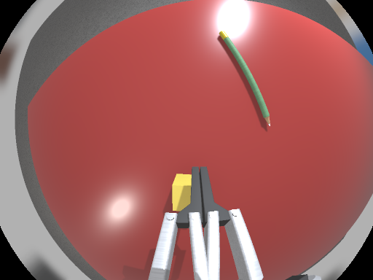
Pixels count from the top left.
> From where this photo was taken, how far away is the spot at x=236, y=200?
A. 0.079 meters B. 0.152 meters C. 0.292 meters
B.
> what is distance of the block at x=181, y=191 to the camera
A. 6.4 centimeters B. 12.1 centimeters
B.
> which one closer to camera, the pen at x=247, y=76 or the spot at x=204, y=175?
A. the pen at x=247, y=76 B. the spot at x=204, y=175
B.
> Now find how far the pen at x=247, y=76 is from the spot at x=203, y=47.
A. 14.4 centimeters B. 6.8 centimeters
B.
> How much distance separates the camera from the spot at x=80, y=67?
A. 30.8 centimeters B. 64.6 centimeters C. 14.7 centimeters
C.
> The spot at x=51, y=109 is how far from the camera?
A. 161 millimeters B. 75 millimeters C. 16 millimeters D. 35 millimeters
A.
